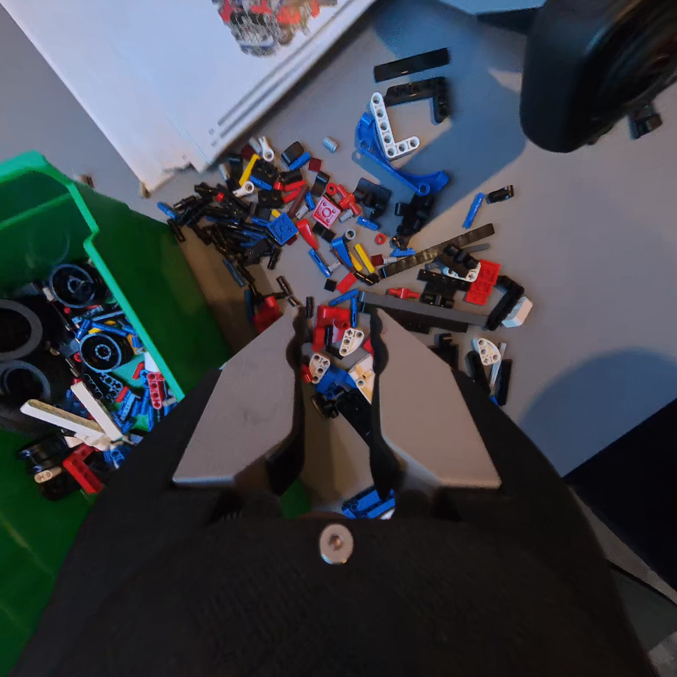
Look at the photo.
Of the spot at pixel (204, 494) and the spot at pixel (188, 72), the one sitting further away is the spot at pixel (188, 72).
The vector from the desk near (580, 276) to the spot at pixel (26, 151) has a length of 16.2 inches.
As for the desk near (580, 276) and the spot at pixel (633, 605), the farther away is the spot at pixel (633, 605).
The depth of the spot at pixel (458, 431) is 2.9 inches.
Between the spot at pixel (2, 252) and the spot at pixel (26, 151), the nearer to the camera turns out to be the spot at pixel (2, 252).
